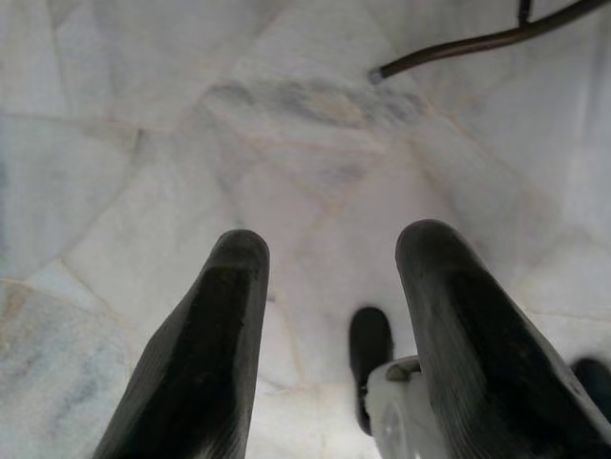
1. Please compare the spot at (332, 430) and the spot at (168, 324) and say which is nearer to the camera. Tell me briefly.
The spot at (168, 324), it seems.
2. What's the distance from my viewpoint to the spot at (144, 147)? Tell me briefly.
It's 28.1 inches away.
3. Out of the spot at (230, 15) and the spot at (521, 222), which one is the farther away? Tell me briefly.
The spot at (230, 15) is more distant.
4. How far does the spot at (115, 330) lie from the point of view of this shot? Tell me briefly.
The depth is 26.7 inches.
5. distance from the spot at (168, 324) to the spot at (144, 147)? Tell me briefly.
They're about 28.3 inches apart.
6. Straight-line distance, the spot at (230, 15) to the spot at (115, 330)? Tell me briefly.
Roughly 24.7 inches in a straight line.
